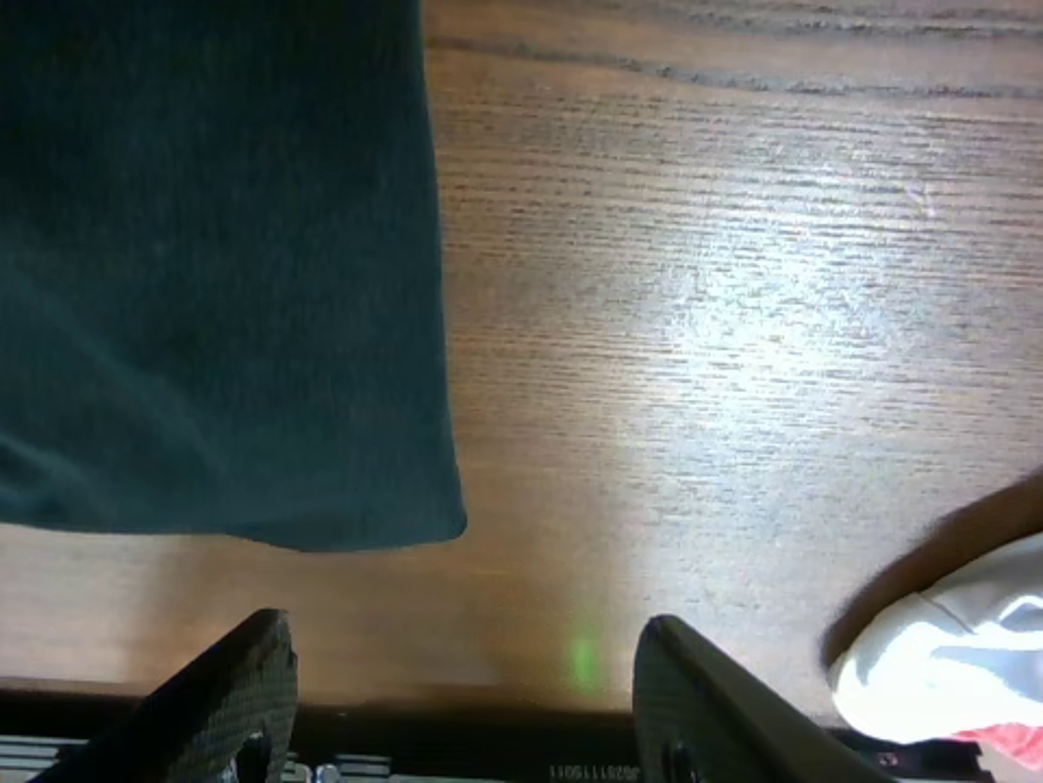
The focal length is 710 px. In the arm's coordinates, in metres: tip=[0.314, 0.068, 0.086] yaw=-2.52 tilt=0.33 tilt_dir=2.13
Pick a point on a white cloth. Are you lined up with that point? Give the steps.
White cloth: pixel (1026, 644)
Where the gripper would land: (474, 254)
Error right in the image ≈ 0.179 m
Error up in the image ≈ -0.122 m
Image right, in the arm's axes = (cos(yaw), sin(yaw)) = (cos(-2.52), sin(-2.52)) = (-0.813, -0.582)
Image up, in the arm's axes = (-sin(yaw), cos(yaw)) = (0.582, -0.813)
Move = error right × image right + error up × image up = 0.179 × (-0.813, -0.582) + (-0.122) × (0.582, -0.813) = (-0.217, -0.005) m
Goal = tip + move = (0.314, 0.068) + (-0.217, -0.005) = (0.097, 0.063) m
Distance to move = √((-0.217)² + (-0.005)²) = 0.217 m
Lined up (within 0.02 m)? 0.217 ≥ 0.02, so no
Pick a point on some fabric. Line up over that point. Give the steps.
Fabric: pixel (109, 333)
Where the gripper would land: (474, 254)
Error right in the image ≈ -0.091 m
Error up in the image ≈ -0.021 m
Image right, in the arm's axes = (cos(yaw), sin(yaw)) = (cos(-2.52), sin(-2.52)) = (-0.813, -0.582)
Image up, in the arm's axes = (-sin(yaw), cos(yaw)) = (0.582, -0.813)
Move = error right × image right + error up × image up = -0.091 × (-0.813, -0.582) + (-0.021) × (0.582, -0.813) = (0.062, 0.070) m
Goal = tip + move = (0.314, 0.068) + (0.062, 0.070) = (0.376, 0.138) m
Distance to move = √(0.062² + 0.070²) = 0.094 m
Already lined up (within 0.02 m)? 0.094 ≥ 0.02, so no
